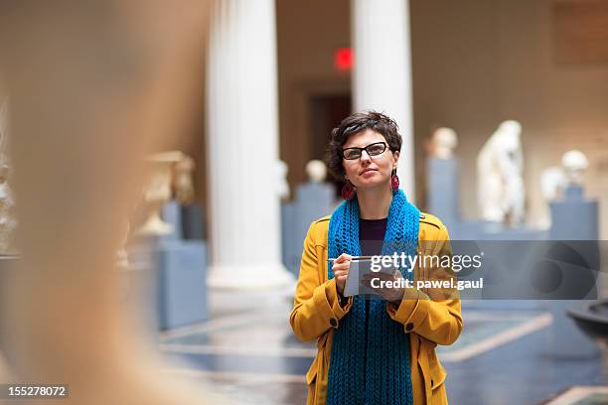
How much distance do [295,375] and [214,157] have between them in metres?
7.69

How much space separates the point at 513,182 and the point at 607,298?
11494 mm

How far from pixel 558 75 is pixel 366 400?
22.0 metres

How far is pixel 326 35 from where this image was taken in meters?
25.6

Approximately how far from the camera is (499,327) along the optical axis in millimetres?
10695

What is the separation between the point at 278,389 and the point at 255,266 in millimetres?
7778

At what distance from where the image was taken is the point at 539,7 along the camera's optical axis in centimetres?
2333

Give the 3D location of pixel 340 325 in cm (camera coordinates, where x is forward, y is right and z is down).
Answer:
(260, 9, 32)

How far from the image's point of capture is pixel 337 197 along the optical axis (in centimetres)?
2694

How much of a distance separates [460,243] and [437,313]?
19 centimetres

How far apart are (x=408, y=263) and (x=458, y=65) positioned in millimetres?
22583

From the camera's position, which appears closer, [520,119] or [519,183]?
[519,183]

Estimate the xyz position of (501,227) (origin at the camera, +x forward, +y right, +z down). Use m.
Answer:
(14.55, 2.86, 0.37)

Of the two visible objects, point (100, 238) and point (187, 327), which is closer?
point (100, 238)

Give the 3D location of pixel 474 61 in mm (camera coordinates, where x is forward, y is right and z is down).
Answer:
(24344, 4126, -3429)

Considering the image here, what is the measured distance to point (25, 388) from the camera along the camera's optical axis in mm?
1421

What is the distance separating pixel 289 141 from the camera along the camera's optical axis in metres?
26.5

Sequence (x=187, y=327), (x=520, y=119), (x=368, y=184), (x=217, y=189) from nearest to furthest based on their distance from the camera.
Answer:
1. (x=368, y=184)
2. (x=187, y=327)
3. (x=217, y=189)
4. (x=520, y=119)

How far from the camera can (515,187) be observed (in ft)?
53.2

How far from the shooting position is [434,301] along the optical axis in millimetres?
2521

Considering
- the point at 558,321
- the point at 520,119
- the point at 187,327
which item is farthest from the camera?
the point at 520,119

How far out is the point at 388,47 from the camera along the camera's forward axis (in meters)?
15.7

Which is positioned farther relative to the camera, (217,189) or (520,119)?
(520,119)
